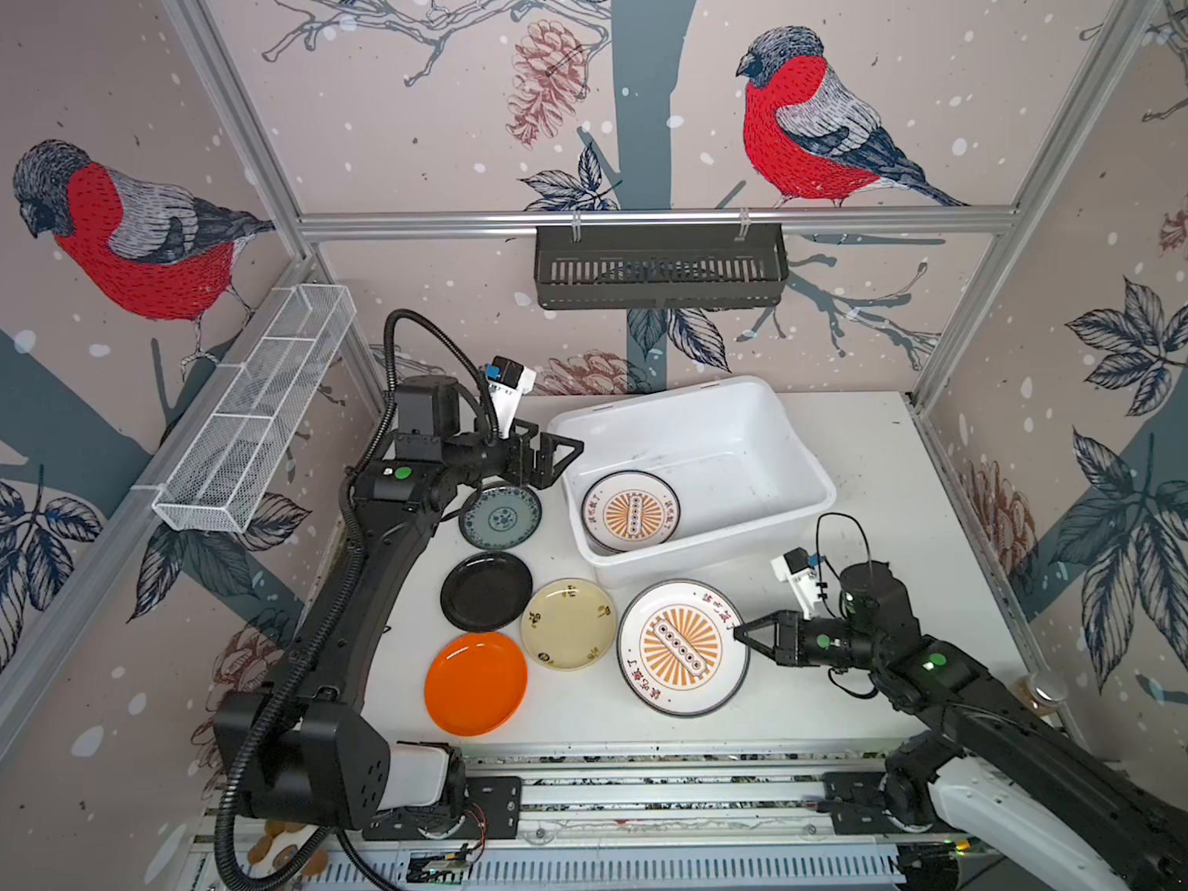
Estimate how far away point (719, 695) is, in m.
0.729
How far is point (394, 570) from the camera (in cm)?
57.8
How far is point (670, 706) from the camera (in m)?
0.730
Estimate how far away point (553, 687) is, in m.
0.858
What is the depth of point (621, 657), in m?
0.755
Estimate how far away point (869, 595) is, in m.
0.620
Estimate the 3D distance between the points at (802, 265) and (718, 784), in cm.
86.1
